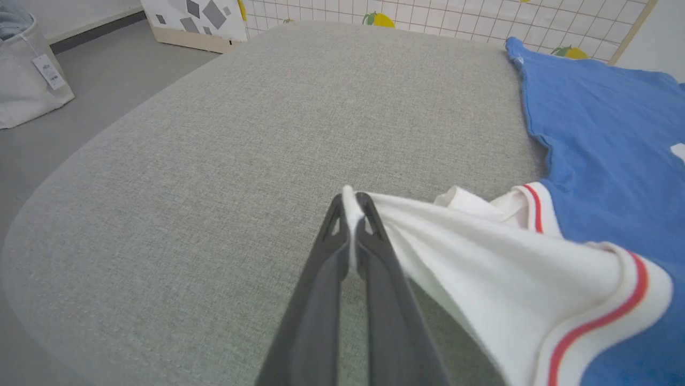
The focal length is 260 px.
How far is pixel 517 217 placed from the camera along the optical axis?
14.8 centimetres

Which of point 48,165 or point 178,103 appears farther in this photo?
point 48,165

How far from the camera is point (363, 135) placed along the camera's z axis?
21.9cm

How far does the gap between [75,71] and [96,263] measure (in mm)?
1497

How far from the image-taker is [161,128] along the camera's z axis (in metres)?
0.24

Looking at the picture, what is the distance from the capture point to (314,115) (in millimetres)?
237

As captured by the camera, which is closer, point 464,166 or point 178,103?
point 464,166

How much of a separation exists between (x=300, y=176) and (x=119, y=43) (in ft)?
5.68

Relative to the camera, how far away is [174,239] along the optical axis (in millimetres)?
165

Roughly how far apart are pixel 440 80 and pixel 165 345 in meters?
0.32

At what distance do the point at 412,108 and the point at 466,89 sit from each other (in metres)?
0.07

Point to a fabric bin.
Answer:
(27,69)

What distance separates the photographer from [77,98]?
0.94 m

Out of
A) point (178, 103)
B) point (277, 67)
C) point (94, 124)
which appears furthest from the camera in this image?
point (94, 124)

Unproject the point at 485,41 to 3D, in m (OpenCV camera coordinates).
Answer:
(0.452, -0.442, 0.797)

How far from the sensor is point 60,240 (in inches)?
6.62

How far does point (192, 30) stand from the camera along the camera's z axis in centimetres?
116.5

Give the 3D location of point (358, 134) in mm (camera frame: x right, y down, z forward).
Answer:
(15, -41, 220)
